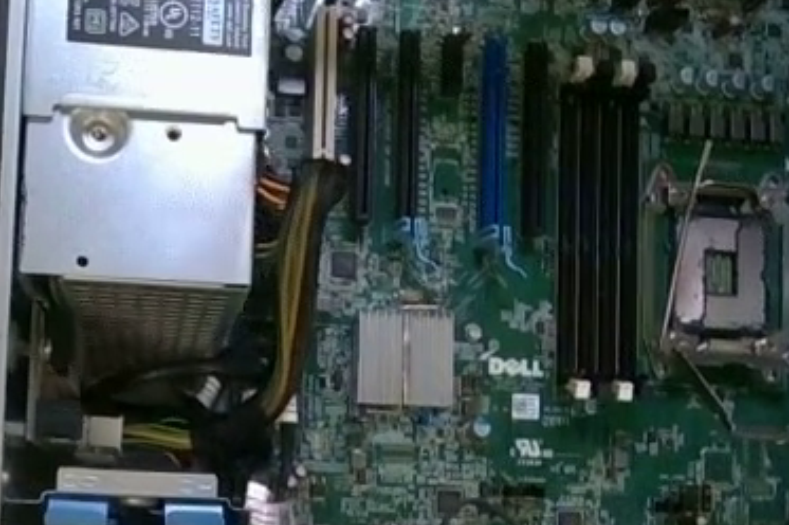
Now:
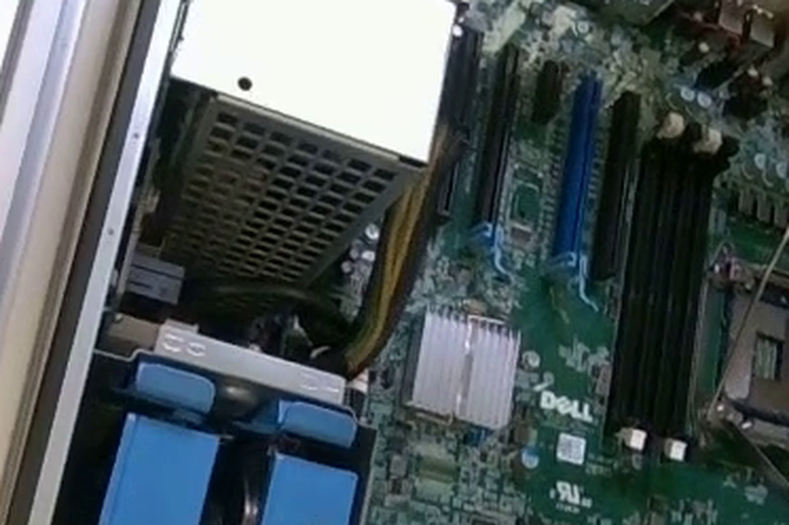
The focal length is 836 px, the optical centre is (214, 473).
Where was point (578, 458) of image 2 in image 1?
[534, 413]
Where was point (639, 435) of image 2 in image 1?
[584, 385]
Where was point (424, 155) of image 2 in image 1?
[244, 279]
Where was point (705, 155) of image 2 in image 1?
[622, 89]
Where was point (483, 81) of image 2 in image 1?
[386, 71]
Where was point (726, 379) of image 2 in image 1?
[676, 305]
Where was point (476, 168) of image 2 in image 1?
[392, 160]
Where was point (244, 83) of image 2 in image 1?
[82, 261]
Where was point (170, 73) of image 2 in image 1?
[18, 270]
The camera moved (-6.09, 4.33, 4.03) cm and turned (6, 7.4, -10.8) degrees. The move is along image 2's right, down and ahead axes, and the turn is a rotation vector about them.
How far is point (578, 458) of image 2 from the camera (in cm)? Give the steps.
Match in image 1: (534, 413)
Lens distortion: small
Corrected for the turn = (534, 413) rotated by (-6, -7.4, 10.8) degrees = (414, 550)
Parallax in x = 414 - 578 = -164 px
Pixels from centre = 414 - 214 = 200 px
Depth = (focal length * move right - pixels from centre * move ahead) / parallax = (836 * (-6.09) - 200 * 4.03) / (-164) = (-5091.24 - 806) / (-164) = -5897.24 / (-164) = 36.0 cm
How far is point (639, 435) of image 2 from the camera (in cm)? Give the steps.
Match in image 1: (584, 385)
Lens distortion: small
Corrected for the turn = (584, 385) rotated by (-6, -7.4, 10.8) degrees = (463, 532)
Parallax in x = 463 - 639 = -176 px
Pixels from centre = 463 - 214 = 249 px
Depth = (focal length * move right - pixels from centre * move ahead) / parallax = (836 * (-6.09) - 249 * 4.03) / (-176) = (-5091.24 - 1003.47) / (-176) = -6094.71 / (-176) = 34.6 cm
